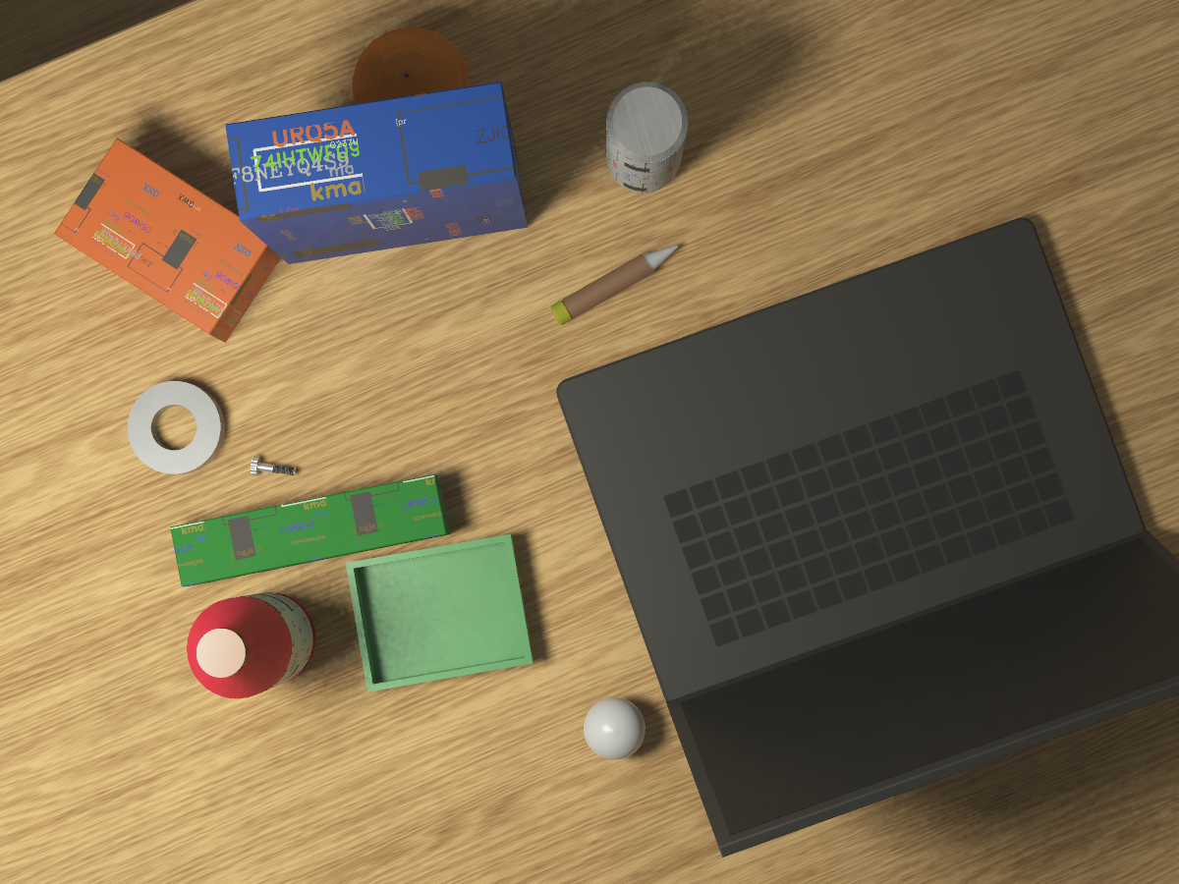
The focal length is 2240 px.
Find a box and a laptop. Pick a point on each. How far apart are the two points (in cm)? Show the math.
Box: at (309, 530), depth ≈ 153.5 cm
Laptop: at (876, 534), depth ≈ 156.1 cm
Gap across the image ≈ 39.1 cm
Depth gap = 156.1 - 153.5 = 2.6 cm
Distance = √(gap across the image² + depth gap²) = √(39.1² + 2.6²) = 39.2 cm
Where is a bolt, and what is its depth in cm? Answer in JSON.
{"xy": [268, 468], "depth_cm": 156.7}
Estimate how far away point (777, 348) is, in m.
1.567
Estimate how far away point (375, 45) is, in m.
1.528
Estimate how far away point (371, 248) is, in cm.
156.6
